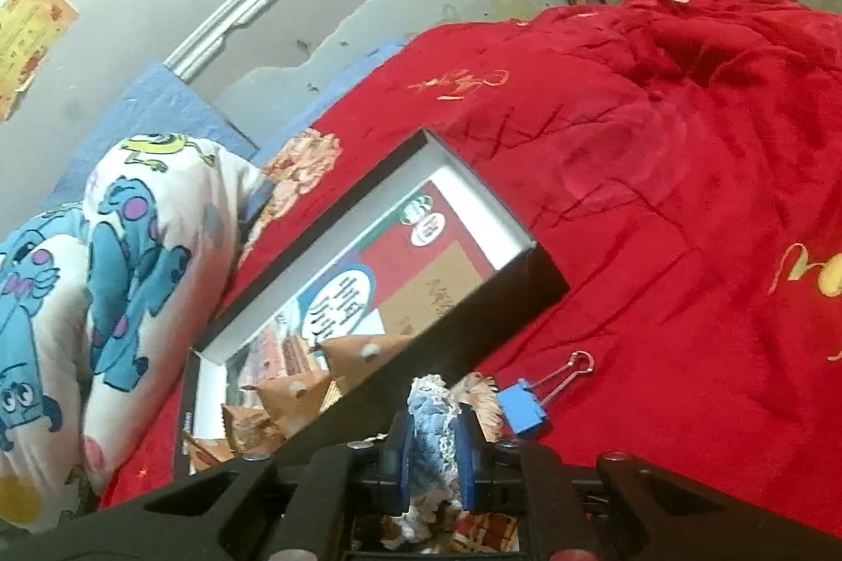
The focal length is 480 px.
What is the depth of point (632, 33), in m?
0.32
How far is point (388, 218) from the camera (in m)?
0.40
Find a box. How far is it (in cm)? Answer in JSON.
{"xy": [418, 254], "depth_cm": 34.6}
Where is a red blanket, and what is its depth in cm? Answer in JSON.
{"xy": [728, 168], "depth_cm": 21.3}
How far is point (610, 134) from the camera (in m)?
0.28
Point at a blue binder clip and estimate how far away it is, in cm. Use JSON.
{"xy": [522, 408], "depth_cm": 20.4}
